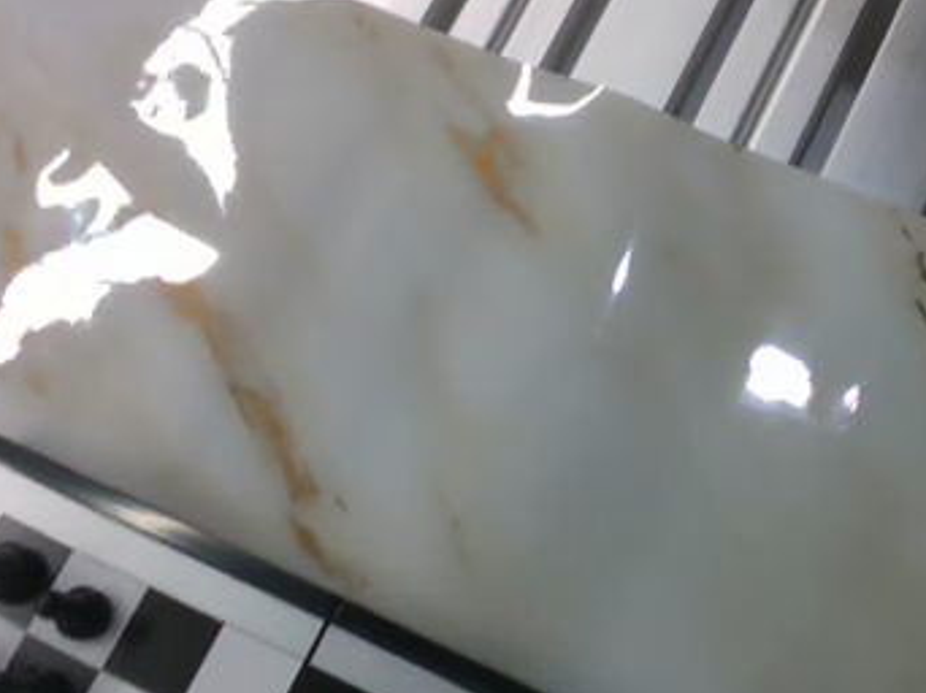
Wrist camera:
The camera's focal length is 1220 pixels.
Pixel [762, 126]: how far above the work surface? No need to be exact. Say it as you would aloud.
Zero millimetres.
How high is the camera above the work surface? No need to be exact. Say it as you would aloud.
Three hundred eleven millimetres.
